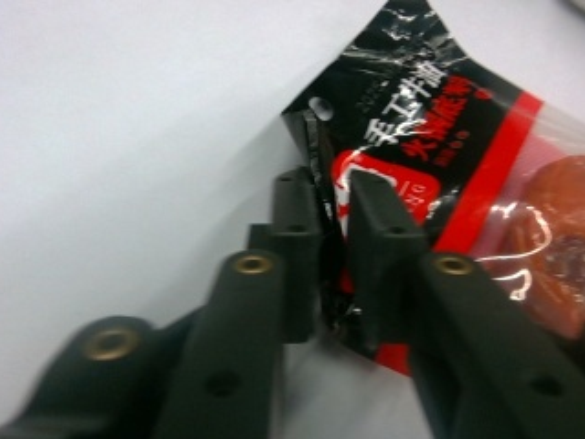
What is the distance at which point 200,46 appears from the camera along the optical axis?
143 millimetres

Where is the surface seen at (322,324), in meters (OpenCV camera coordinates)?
(0.007, 0.025, 0.094)

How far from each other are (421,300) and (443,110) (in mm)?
77

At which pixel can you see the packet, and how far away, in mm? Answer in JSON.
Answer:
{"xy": [501, 211], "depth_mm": 102}

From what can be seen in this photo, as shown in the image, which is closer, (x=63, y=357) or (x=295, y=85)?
(x=63, y=357)

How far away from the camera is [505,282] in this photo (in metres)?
0.093

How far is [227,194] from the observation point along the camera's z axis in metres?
0.116

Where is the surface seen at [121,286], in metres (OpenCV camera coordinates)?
(-0.043, 0.017, 0.101)

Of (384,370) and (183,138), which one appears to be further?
(183,138)

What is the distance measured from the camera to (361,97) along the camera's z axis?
0.359ft

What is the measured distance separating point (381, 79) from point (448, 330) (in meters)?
0.083

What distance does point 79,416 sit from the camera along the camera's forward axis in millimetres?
47

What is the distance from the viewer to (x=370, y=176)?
98 mm

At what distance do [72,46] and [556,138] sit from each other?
162 mm

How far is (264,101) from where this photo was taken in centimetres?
13.5

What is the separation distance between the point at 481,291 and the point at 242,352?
1.52 inches

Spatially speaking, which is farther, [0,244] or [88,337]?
[0,244]

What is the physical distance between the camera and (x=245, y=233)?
0.111m
